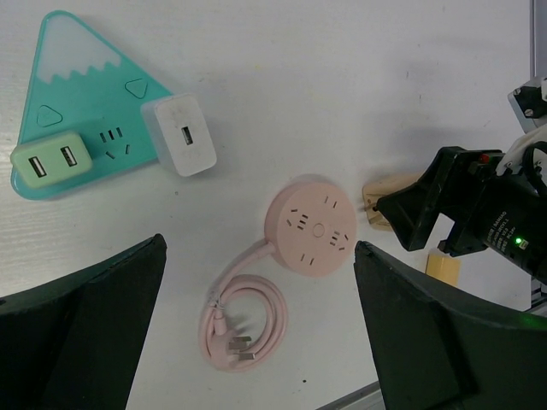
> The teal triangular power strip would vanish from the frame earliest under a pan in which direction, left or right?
right
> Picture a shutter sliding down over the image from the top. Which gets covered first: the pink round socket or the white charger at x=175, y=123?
the white charger
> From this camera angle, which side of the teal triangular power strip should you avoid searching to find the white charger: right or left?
left
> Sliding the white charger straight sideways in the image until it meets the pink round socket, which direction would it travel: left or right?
right
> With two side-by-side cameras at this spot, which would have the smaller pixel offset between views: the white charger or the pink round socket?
the pink round socket
